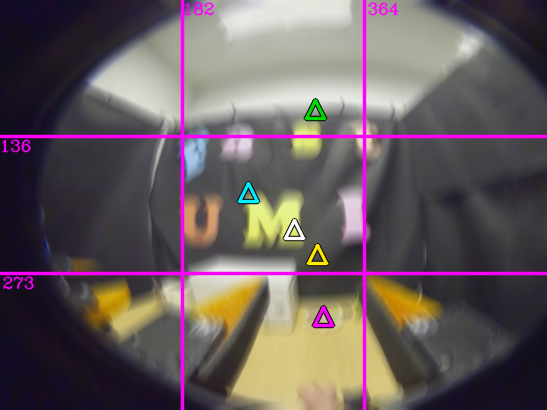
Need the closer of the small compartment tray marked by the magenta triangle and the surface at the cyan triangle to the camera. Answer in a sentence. The small compartment tray marked by the magenta triangle is closer to the camera.
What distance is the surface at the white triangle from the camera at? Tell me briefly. 39.8 inches or so.
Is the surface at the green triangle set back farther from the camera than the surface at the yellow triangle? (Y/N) Y.
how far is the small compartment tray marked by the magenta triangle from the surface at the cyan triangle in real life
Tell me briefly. Just about 34.5 inches.
